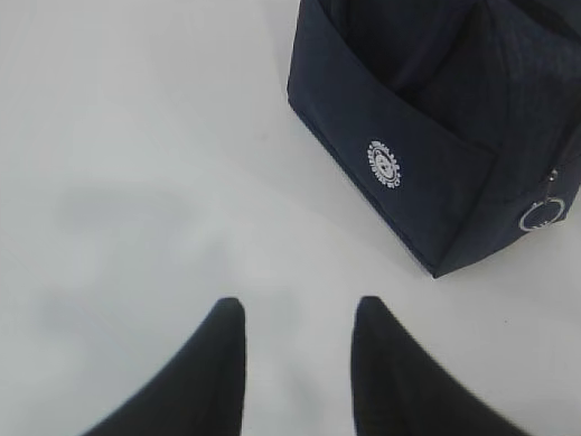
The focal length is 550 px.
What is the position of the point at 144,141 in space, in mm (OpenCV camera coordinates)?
(-121, -63, 455)

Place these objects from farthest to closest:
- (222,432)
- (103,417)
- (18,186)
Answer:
(18,186) > (103,417) > (222,432)

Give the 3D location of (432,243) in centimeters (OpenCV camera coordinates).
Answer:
(9.2, 1.7, 35.8)

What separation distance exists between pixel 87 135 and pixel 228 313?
1.287 feet

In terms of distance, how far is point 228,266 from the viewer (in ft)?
1.270

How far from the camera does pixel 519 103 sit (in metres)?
0.269

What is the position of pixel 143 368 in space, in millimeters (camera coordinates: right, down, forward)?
(-91, 92, 347)

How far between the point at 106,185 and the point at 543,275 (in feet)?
1.069

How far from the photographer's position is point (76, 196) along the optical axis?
42.2 centimetres

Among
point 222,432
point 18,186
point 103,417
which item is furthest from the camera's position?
point 18,186

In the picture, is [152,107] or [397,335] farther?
[152,107]

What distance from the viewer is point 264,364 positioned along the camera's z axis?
0.348 m

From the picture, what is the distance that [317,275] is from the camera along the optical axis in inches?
15.08

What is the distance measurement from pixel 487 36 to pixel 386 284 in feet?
0.585

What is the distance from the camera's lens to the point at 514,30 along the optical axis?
259 mm

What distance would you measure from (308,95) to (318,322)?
0.592 ft

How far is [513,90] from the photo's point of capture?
265 mm

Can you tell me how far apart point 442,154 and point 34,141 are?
0.330m

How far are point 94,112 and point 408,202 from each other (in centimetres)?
28.2

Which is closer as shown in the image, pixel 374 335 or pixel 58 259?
pixel 374 335

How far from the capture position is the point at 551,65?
26.6 cm

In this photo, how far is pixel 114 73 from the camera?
0.502 metres

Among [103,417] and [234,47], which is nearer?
[103,417]
